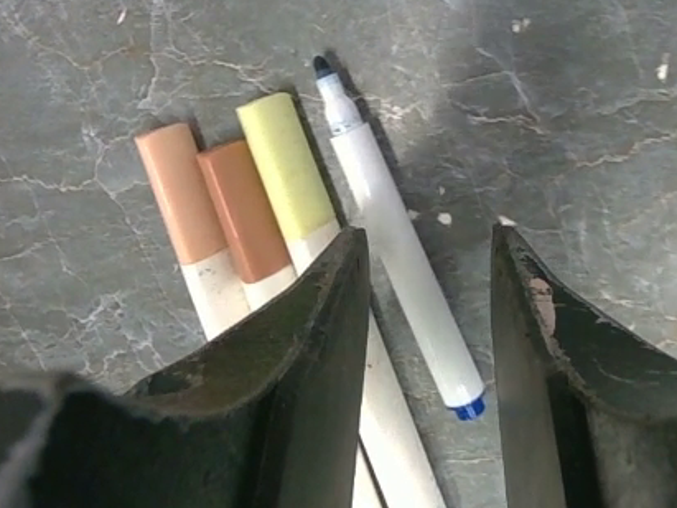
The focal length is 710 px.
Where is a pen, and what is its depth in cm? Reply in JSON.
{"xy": [394, 243], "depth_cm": 16.0}
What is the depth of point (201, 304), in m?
0.160
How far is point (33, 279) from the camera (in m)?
0.180
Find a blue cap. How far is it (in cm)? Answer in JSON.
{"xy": [471, 409], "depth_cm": 16.6}
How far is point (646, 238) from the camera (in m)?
0.152
